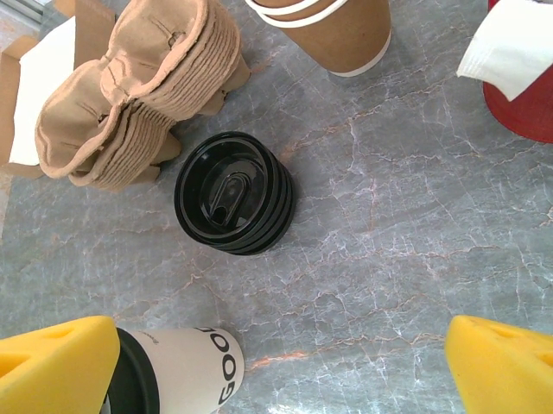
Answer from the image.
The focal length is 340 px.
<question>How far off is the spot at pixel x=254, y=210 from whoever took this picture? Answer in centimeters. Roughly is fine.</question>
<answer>Close to 26 centimeters.</answer>
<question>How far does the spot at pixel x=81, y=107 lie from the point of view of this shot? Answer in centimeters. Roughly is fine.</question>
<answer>Depth: 34 centimeters.</answer>
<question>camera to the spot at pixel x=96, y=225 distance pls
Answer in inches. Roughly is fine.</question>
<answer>Around 17 inches.</answer>
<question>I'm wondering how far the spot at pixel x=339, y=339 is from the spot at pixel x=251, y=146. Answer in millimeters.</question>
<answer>~159 millimeters</answer>
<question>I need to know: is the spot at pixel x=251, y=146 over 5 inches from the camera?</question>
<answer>yes</answer>
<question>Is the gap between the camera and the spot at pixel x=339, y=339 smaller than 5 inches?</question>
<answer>no</answer>
